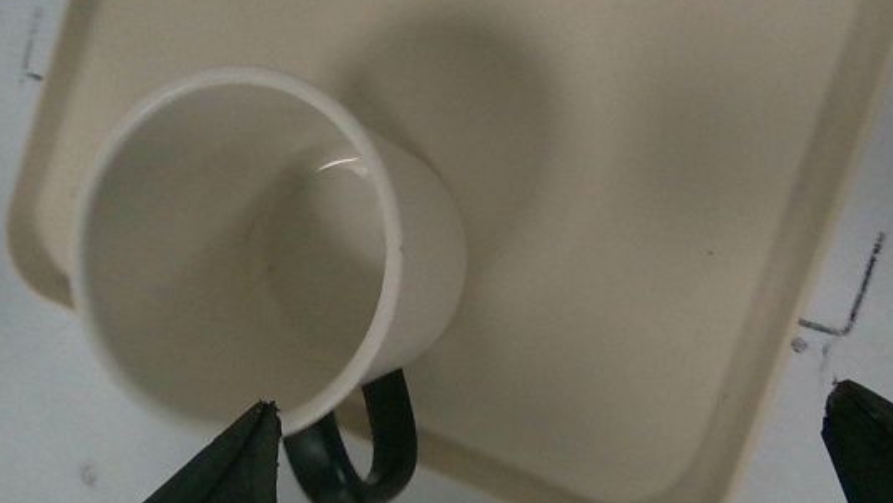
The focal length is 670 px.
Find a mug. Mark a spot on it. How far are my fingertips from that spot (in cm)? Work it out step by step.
Where the fingertips would meet: pixel (522, 406), depth ≈ 10.0 cm
Mug: pixel (270, 252), depth ≈ 26.2 cm
Ahead = object depth - fingertip depth = 26.2 - 10.0 = 16.2 cm
Right of the fingertips ≈ -8.6 cm
Down from the fingertips ≈ -2.4 cm
Distance = √(ahead² + right² + down²) = √(16.2² + (-8.6)² + (-2.4)²) = 18.5 cm
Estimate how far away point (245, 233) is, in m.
0.252
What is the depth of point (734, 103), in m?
0.224
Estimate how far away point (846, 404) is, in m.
0.095
